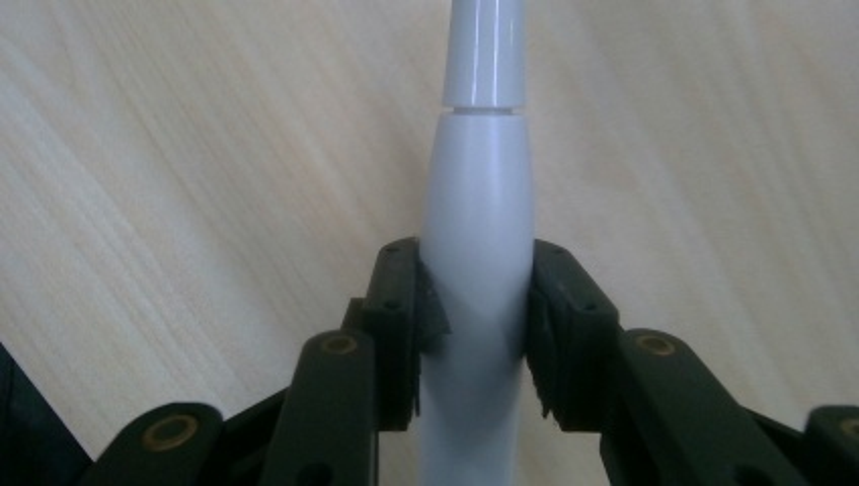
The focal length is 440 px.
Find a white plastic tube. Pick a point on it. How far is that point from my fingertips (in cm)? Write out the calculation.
Where the fingertips would meet: at (463, 276), depth ≈ 11.2 cm
White plastic tube: at (479, 217), depth ≈ 8.4 cm
Forward = object depth − fingertip depth = 8.4 − 11.2 = -2.8 cm
Right of the fingertips ≈ 0.1 cm
Down from the fingertips ≈ -1.3 cm
Total distance = √(forward² + right² + down²) = √((-2.8)² + 0.1² + (-1.3)²) = 3.1 cm
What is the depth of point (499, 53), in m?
0.079
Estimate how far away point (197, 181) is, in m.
0.139
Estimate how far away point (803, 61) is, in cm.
15.0
